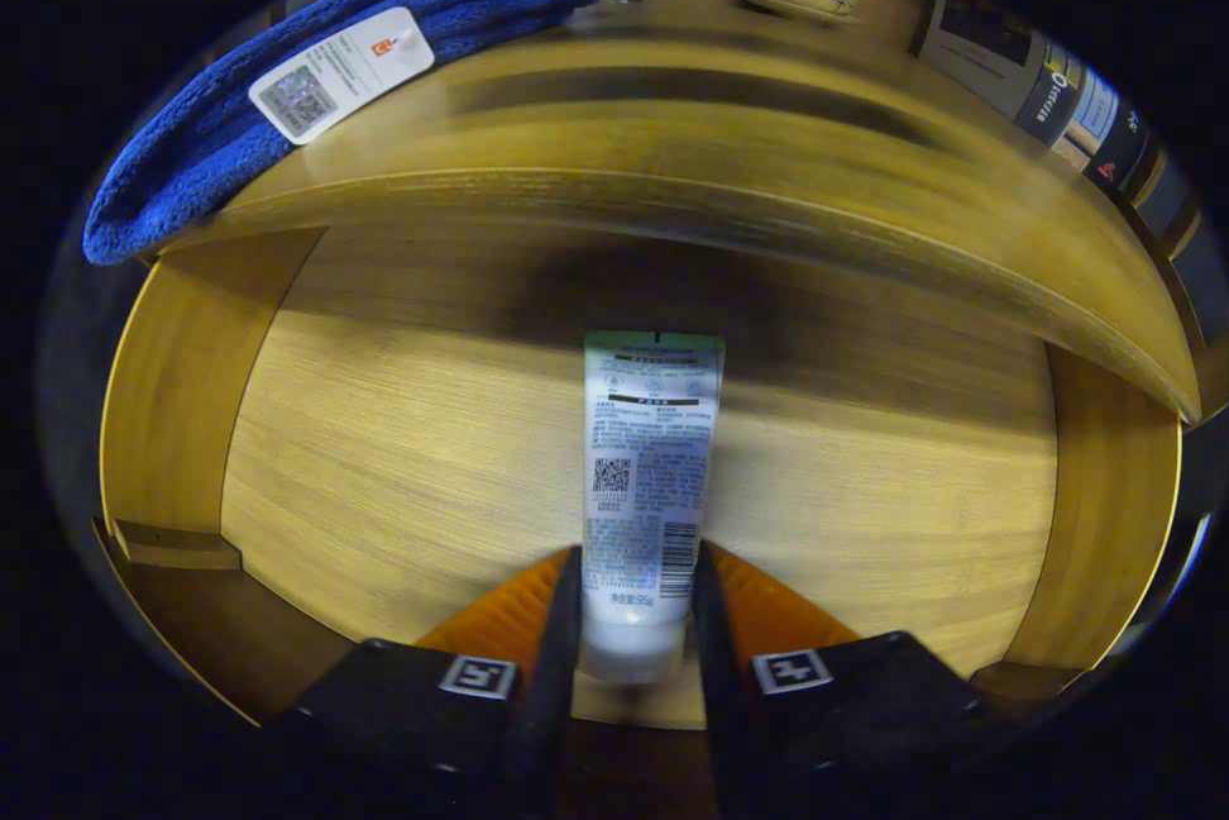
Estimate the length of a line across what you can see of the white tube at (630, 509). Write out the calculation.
True size ≈ 3.6 cm
Edge pixels: (584, 508), (703, 512)
Size in the image = sqrt((703 - 584)^2 + (512 - 508)^2) = 119 px
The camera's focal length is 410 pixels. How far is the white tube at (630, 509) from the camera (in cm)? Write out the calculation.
Depth = focal length * true size / size in the image = 410 * 3.6 / 119 = 12.4 cm
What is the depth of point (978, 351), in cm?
17.4
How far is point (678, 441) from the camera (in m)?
0.123
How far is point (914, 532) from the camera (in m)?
0.150
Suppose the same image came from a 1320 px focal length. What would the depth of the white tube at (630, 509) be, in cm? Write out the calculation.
Depth = focal length * true size / size in the image = 1320 * 3.6 / 119 = 39.9 cm
